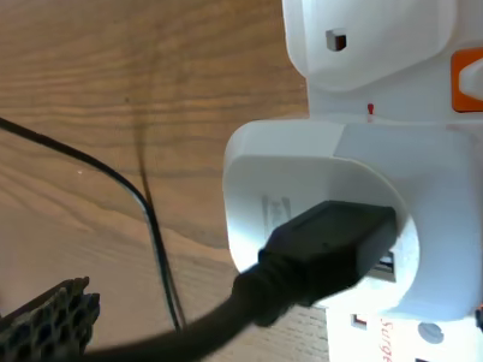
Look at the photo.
Q1. I'm the arm. In my wrist camera, how far is the white rounded adapter block located at (x=302, y=162) above or below where I'm pointing? In inches, please. Leave out the unit. Count up as positive.
A1. 1.3

Q2. how far forward must the claw go to be level with the white rounded adapter block located at (x=302, y=162)
In inches, please. Leave out the unit.
A2. 0.4

Q3. How much do the fingers need to go left or right to get in line with the white rounded adapter block located at (x=302, y=162)? In inches, please. Leave out the unit. Use signs: + is left.
A3. -0.3

